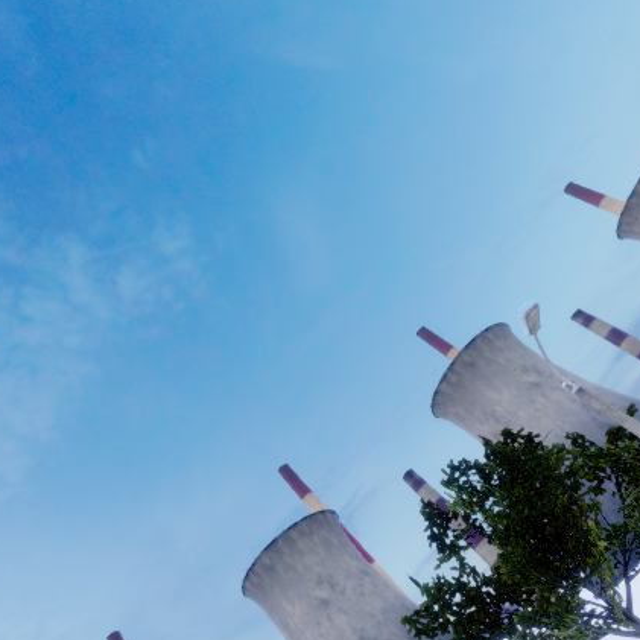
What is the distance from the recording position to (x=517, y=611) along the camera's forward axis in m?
14.4

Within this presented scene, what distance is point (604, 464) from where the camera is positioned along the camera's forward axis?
45.9 feet

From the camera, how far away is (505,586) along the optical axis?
15.9 metres

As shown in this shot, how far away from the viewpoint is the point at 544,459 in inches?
614

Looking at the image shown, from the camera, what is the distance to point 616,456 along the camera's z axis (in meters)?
13.7

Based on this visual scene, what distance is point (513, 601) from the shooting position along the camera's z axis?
1521 cm

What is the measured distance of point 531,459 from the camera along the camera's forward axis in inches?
595
